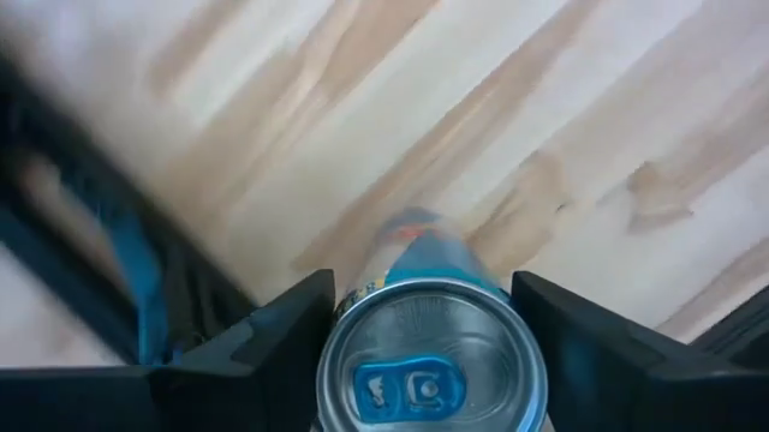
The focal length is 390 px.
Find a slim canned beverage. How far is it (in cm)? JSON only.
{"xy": [430, 366], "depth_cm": 8.0}
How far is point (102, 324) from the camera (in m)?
0.215
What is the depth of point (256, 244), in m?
0.219
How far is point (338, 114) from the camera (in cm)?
20.5
